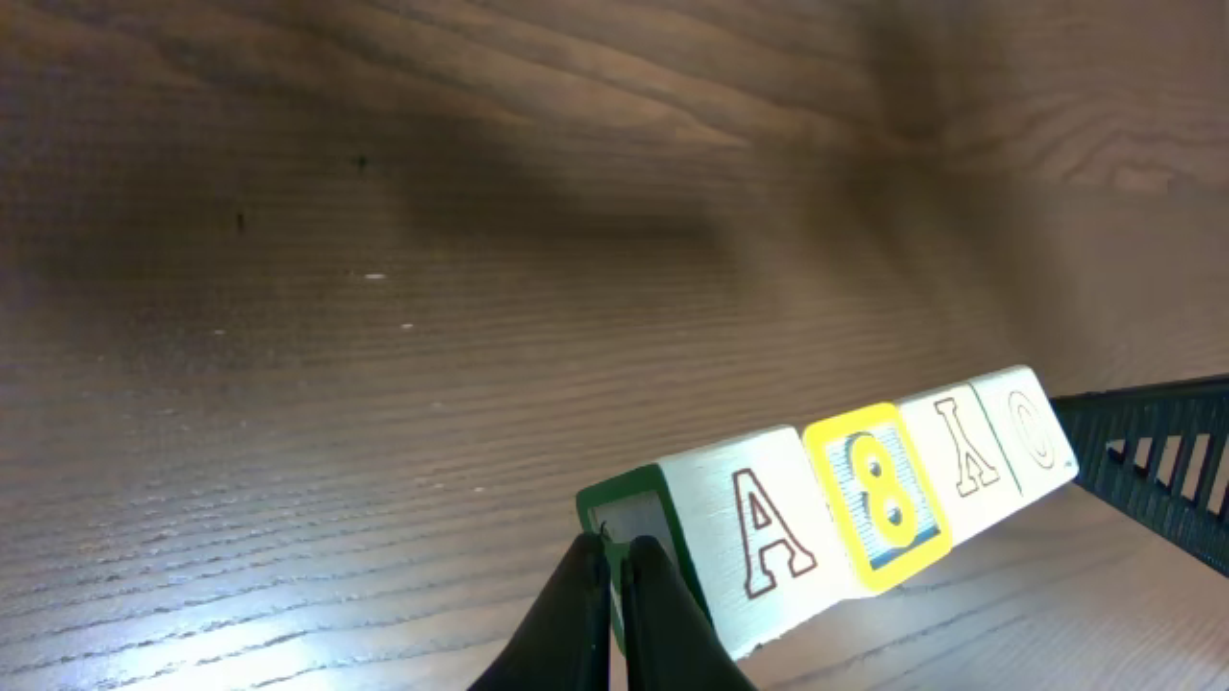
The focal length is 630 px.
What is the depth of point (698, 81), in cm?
25.9
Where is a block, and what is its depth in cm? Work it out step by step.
Location: (726, 500)
Endpoints: (680, 453), (757, 644)
Apparent size = √((757 - 680)² + (644 - 453)²) = 206 px
Real size ≈ 2.9 cm
Depth = focal length · real size / apparent size = 630 · 2.9 / 206 = 8.9 cm
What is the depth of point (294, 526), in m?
0.18
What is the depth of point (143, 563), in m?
0.16
